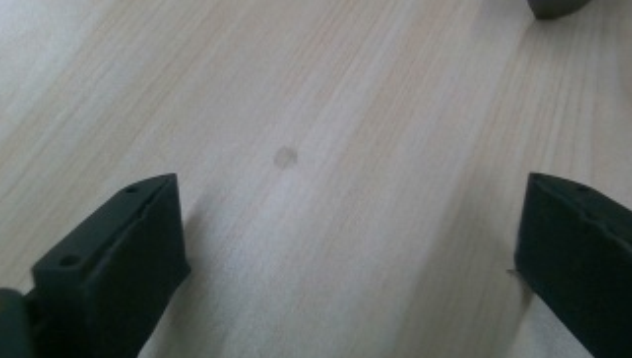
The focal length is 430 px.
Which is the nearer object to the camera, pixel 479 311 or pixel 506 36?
pixel 479 311

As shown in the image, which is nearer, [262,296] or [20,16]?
[262,296]

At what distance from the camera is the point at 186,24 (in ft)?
0.428

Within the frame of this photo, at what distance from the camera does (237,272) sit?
0.101m

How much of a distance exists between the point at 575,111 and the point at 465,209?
46mm

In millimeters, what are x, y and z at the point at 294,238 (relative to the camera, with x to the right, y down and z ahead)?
(-5, 15, 105)

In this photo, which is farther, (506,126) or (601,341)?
(506,126)

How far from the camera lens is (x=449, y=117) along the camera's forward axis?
0.119 m

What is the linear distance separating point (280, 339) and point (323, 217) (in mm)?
30

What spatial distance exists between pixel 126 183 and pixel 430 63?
3.61 inches

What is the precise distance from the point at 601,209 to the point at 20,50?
0.153 m

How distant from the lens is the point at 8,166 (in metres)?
0.111

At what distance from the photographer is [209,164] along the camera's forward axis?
0.368 feet

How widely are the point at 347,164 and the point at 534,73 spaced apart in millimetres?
64

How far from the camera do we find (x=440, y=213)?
10.8 centimetres

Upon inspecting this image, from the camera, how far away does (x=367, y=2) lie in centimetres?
13.5

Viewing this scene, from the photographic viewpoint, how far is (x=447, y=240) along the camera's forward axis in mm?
106

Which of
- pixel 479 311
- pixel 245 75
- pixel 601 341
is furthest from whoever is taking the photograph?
pixel 245 75

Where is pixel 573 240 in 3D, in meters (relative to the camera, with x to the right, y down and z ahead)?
(0.044, 0.011, 0.074)

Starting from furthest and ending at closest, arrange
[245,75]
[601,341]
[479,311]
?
[245,75]
[479,311]
[601,341]

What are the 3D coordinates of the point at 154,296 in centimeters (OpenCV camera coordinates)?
(-2.9, 2.1, 7.7)

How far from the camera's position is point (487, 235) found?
0.349 ft

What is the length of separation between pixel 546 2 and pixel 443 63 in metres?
0.032
